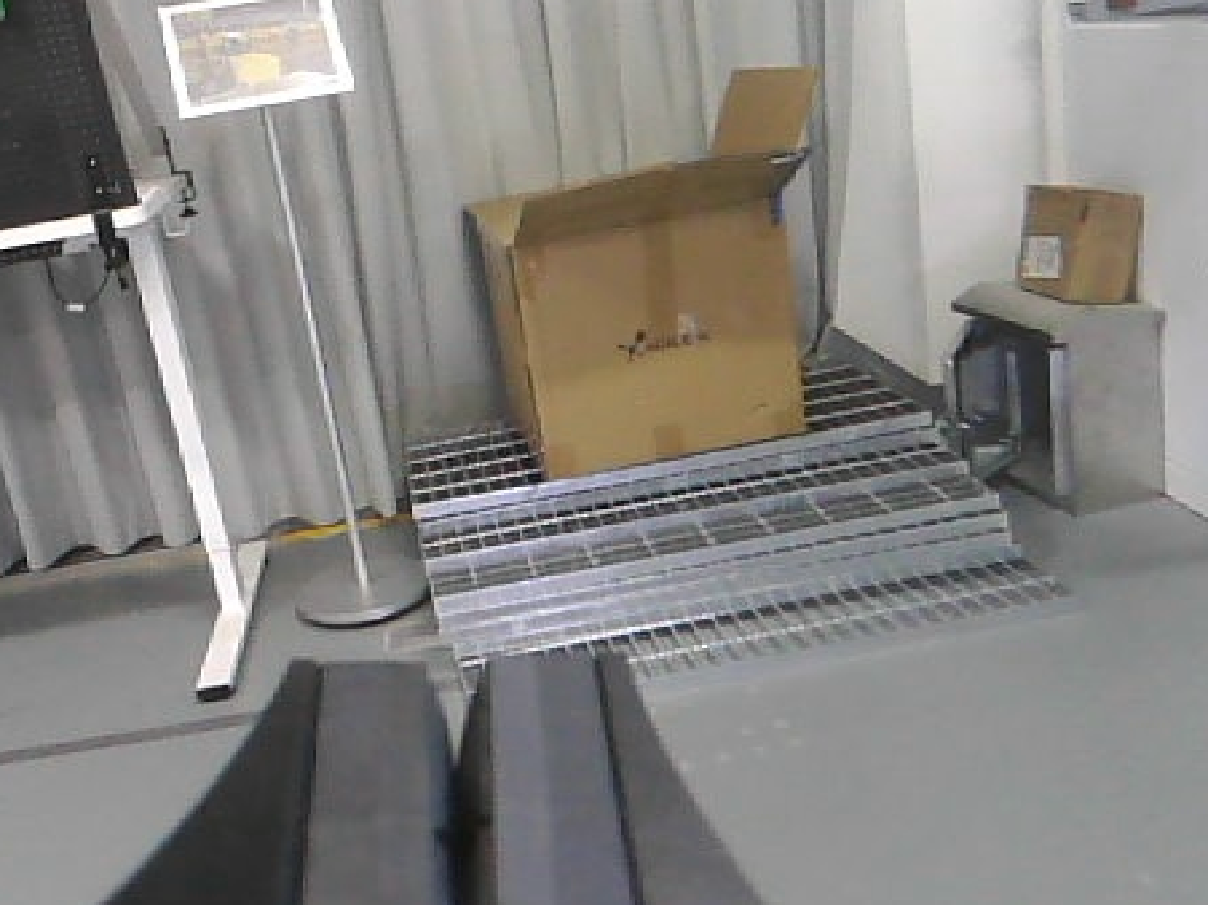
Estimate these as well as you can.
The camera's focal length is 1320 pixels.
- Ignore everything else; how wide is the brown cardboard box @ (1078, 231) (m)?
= 0.22
